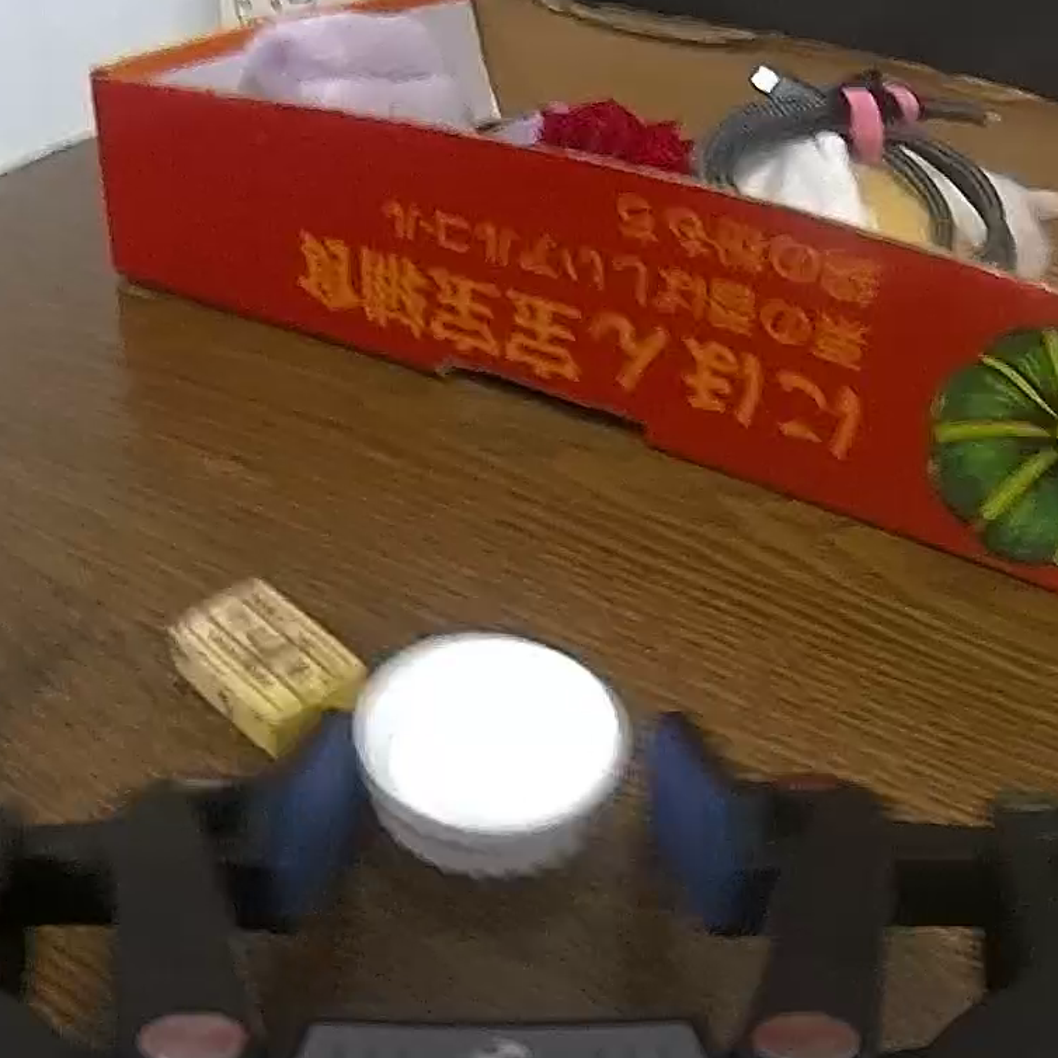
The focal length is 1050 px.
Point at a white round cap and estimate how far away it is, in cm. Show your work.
Pixel: (489, 747)
Opposite edges: (492, 634), (492, 873)
Apparent size = 873 − 634 = 239 px
Physical size ≈ 3.5 cm
Depth = focal length × physical size / apparent size = 1050 × 3.5 / 239 = 15.4 cm
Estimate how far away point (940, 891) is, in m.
0.09
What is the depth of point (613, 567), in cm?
21.8
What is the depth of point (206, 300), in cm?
30.6
